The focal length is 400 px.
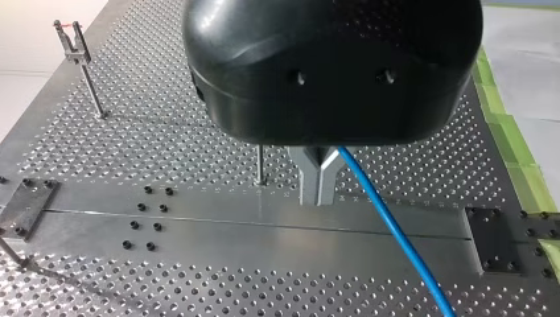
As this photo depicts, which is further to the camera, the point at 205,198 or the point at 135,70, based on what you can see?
the point at 135,70

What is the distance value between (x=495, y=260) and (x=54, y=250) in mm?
555

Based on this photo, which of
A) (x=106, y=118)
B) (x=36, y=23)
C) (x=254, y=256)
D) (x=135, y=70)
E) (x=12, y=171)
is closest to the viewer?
(x=254, y=256)

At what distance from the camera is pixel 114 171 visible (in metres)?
0.597

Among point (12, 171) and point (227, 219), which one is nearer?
point (227, 219)

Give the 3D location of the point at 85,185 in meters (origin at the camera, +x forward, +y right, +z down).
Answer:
(0.578, -0.284, 0.026)

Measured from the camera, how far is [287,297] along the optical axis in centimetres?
47.1

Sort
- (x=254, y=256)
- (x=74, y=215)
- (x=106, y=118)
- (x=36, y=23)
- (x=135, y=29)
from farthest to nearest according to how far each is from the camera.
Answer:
(x=36, y=23) → (x=135, y=29) → (x=106, y=118) → (x=74, y=215) → (x=254, y=256)

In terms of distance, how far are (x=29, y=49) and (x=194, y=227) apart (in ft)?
5.619

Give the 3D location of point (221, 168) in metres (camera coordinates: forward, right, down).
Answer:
(0.608, -0.094, 0.001)

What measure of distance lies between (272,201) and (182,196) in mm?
127

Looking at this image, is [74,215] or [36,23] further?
[36,23]

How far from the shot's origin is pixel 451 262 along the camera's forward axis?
509 mm

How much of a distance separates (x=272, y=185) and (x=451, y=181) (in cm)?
26.6

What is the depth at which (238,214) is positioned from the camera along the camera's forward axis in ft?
1.805

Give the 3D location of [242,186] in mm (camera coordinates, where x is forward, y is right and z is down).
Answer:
(583, -60, 28)

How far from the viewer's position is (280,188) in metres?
0.584

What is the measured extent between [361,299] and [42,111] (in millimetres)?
596

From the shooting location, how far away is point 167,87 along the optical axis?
28.97 inches

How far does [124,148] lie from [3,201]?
0.573 feet

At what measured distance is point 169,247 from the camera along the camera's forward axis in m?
0.512

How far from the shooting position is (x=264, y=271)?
1.617 ft

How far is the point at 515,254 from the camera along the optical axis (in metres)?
0.519
